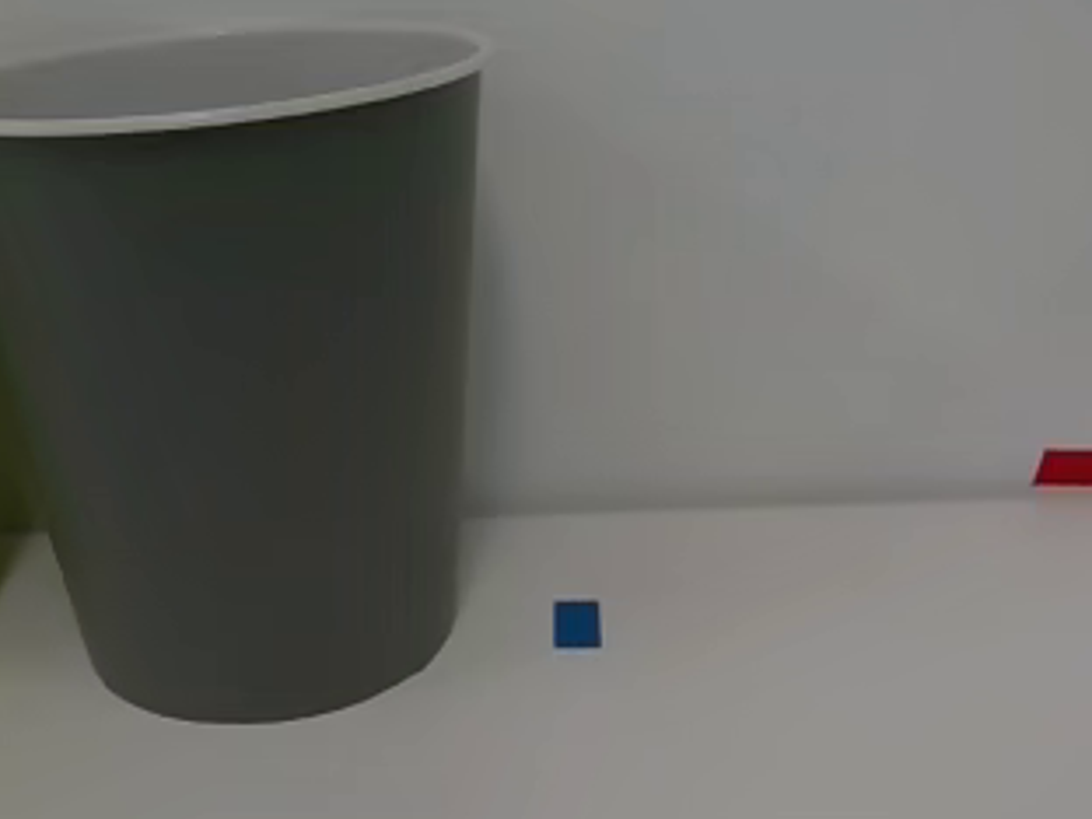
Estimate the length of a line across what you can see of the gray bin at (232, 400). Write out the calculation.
Real size: about 28.4 cm
Edges: (194, 36), (194, 719)
Apparent size = 719 - 36 = 683 px
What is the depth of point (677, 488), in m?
0.663
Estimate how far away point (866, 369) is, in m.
0.629
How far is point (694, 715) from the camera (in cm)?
51.0
